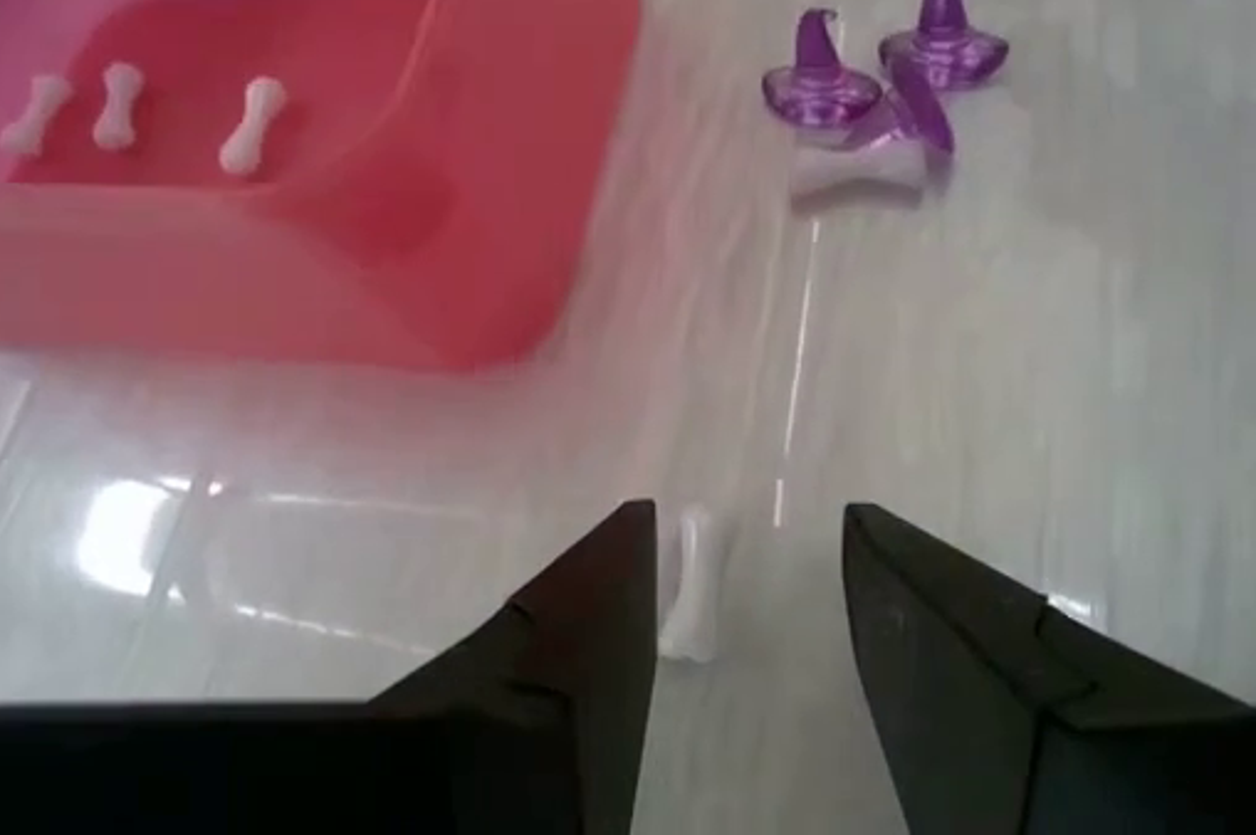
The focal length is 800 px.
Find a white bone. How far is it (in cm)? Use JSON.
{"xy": [21, 142], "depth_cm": 20.6}
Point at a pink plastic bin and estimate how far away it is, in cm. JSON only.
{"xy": [384, 255], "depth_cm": 10.6}
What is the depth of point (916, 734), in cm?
8.2
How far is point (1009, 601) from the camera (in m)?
0.08
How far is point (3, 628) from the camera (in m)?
0.16
